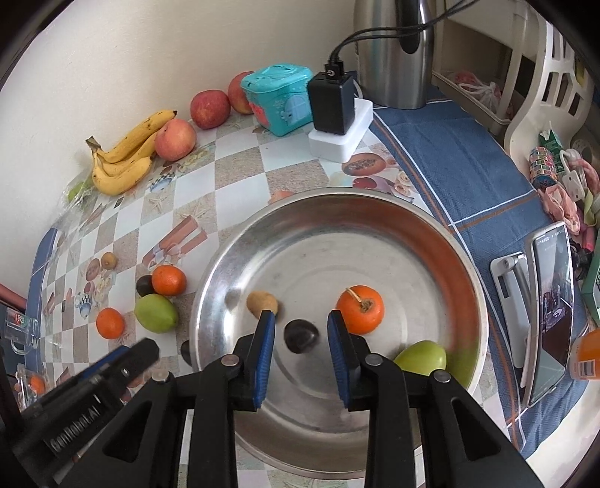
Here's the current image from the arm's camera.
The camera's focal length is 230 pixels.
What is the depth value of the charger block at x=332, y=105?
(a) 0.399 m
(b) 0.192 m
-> b
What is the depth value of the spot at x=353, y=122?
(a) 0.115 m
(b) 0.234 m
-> b
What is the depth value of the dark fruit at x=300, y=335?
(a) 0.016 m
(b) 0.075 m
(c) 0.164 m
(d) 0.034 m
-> c
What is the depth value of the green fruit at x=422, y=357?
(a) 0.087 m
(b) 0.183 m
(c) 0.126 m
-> c
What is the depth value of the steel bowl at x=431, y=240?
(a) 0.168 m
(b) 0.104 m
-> a
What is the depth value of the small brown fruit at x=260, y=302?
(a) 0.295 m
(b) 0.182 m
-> b
